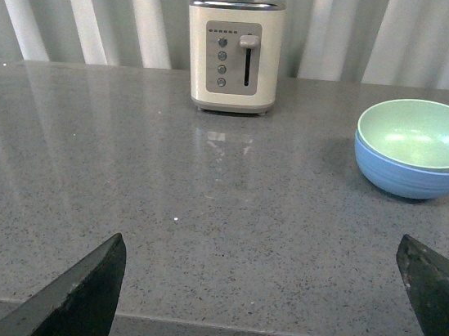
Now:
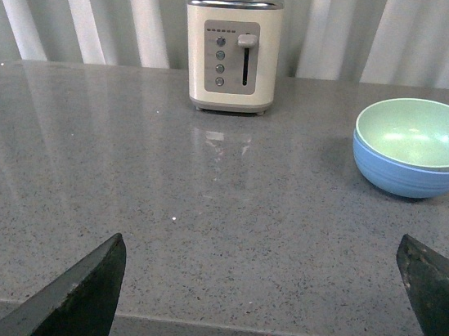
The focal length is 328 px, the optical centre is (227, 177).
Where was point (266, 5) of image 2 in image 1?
[268, 6]
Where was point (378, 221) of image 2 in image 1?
[379, 221]
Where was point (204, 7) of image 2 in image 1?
[206, 8]
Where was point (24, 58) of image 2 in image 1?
[26, 58]
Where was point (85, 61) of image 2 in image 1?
[87, 62]
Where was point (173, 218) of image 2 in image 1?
[175, 219]
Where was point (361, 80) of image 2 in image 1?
[363, 81]
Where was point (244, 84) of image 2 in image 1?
[245, 85]
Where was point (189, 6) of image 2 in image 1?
[191, 7]
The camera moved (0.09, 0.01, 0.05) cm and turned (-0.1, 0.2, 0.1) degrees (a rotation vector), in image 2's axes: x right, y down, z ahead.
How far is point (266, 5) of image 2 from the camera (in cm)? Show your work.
Same point in image 1: (268, 6)
Lens distortion: small
Without the rotation = (268, 6) rotated by (0.1, -0.2, -0.1) degrees = (267, 5)
Parallax in x = 267 - 266 = 1 px, too small to triangulate
Depth: about 47.4 cm
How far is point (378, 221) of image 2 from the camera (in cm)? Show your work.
Same point in image 1: (379, 221)
Lens distortion: small
Without the rotation = (379, 221) rotated by (0.1, -0.2, -0.1) degrees = (378, 220)
Parallax in y = 220 - 221 = -1 px, too small to triangulate
Depth: about 34.6 cm
